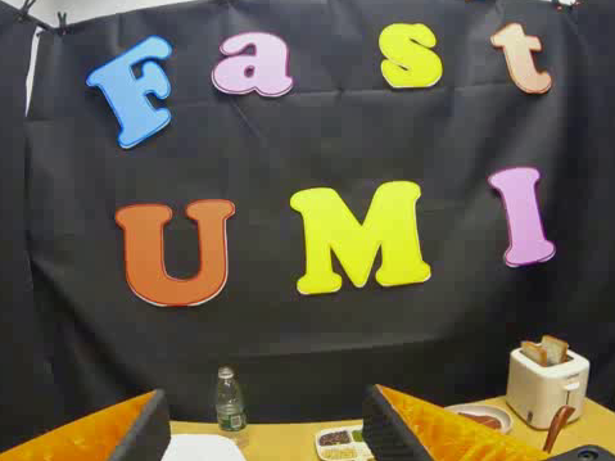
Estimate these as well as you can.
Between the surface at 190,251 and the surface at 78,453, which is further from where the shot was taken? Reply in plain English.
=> The surface at 190,251, by depth.
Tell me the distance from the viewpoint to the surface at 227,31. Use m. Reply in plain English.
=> 0.996 meters, roughly.
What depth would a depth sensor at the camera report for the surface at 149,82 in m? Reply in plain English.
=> The surface at 149,82 sits about 0.977 meters away.
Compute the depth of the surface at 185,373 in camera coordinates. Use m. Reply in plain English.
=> It's 0.915 meters away.
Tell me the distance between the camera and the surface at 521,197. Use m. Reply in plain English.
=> Roughly 0.965 meters.
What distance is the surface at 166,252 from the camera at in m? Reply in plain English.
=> Its depth is about 0.952 meters.
